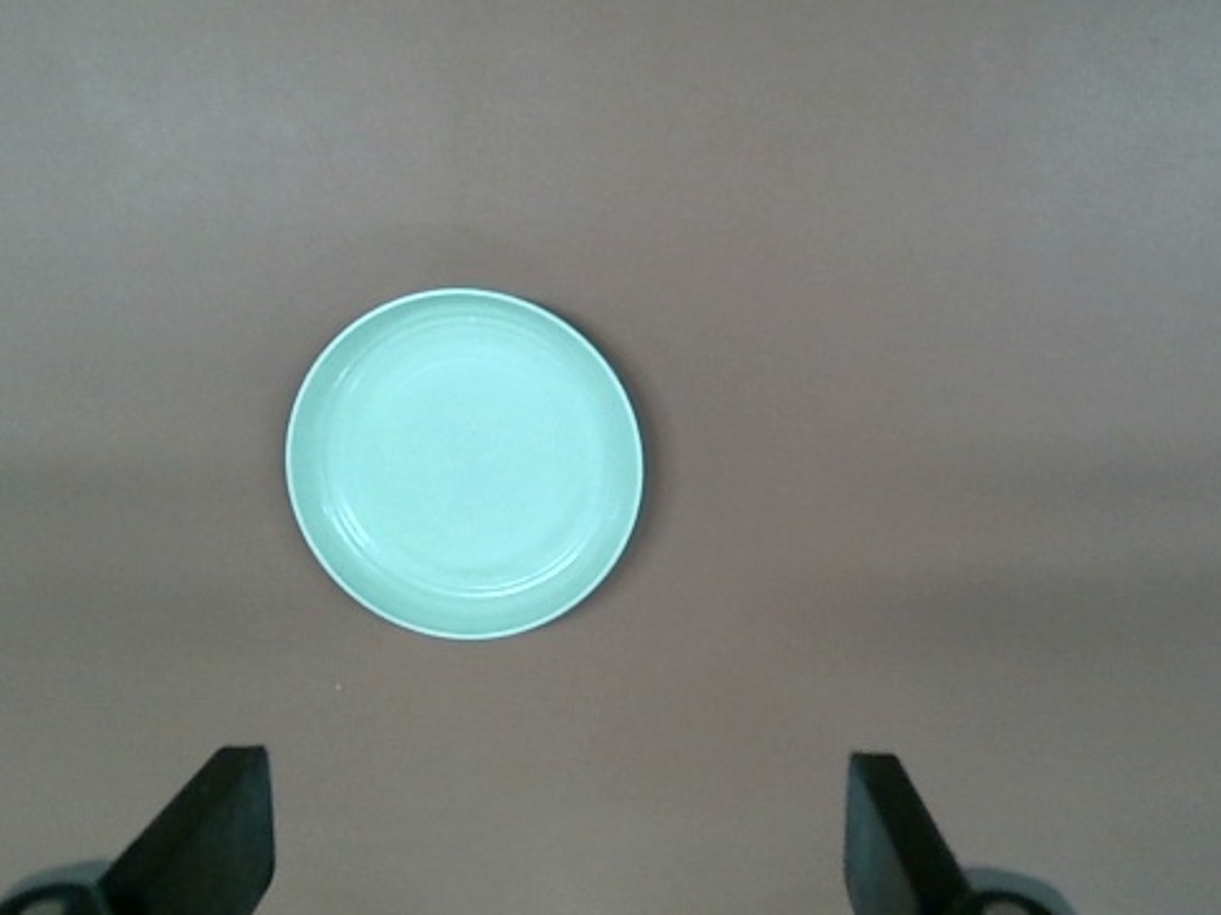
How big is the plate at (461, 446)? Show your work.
Physical size ≈ 19.8 cm
Edge pixels: (286, 463), (640, 463)
Apparent size = 640 − 286 = 354 px
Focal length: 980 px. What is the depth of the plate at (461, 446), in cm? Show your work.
Depth = focal length × physical size / apparent size = 980 × 19.8 / 354 = 54.8 cm
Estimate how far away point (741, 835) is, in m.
0.599
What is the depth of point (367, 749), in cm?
60.0
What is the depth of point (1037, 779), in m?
0.584
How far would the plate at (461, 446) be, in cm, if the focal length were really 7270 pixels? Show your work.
Depth = focal length × physical size / apparent size = 7270 × 19.8 / 354 = 406.6 cm
